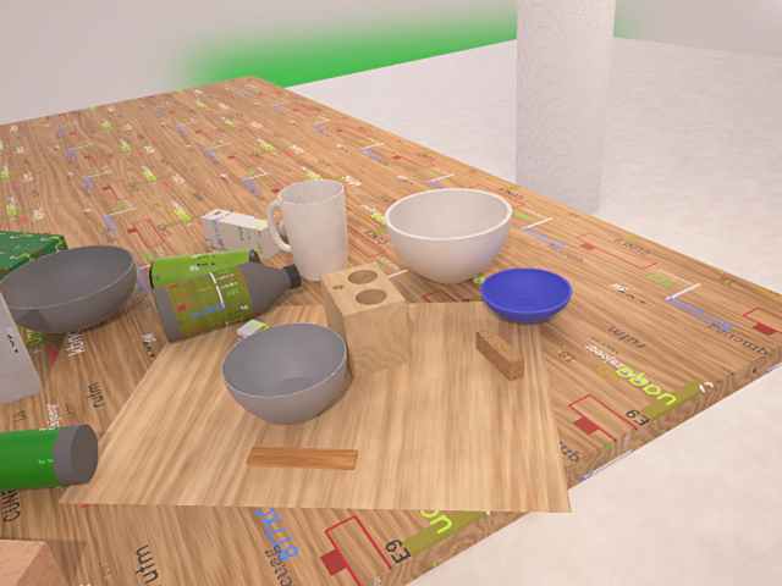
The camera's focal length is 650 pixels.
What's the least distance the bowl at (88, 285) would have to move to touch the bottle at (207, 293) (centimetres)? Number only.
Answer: 4.6
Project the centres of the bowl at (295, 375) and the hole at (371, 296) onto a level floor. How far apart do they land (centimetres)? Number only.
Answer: 10.7
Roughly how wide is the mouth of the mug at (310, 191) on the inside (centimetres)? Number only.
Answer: 8.2
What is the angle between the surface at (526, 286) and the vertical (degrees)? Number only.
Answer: 46
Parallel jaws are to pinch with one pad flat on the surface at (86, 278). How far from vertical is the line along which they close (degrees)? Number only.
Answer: 46
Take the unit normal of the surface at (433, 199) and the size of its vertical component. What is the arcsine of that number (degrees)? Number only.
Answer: 6
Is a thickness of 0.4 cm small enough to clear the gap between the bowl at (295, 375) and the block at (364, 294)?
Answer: yes
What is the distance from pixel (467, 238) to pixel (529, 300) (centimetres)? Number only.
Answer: 10.7
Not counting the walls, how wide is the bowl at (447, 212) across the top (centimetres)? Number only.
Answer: 14.7
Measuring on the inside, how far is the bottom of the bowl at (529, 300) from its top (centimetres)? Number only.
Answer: 2.7
